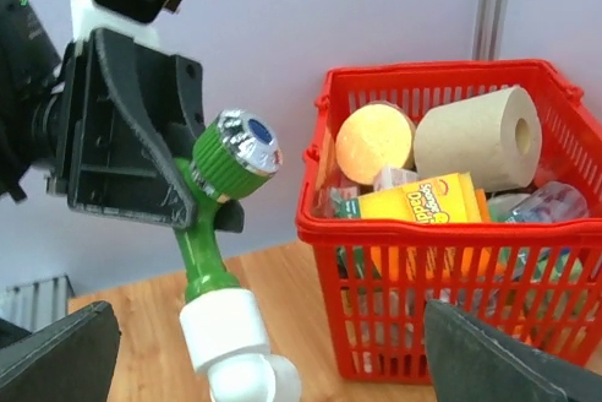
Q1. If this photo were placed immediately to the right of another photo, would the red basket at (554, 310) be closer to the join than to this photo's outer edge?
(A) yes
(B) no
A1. (B) no

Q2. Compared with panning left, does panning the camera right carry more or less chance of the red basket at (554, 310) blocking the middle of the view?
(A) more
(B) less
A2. (A) more

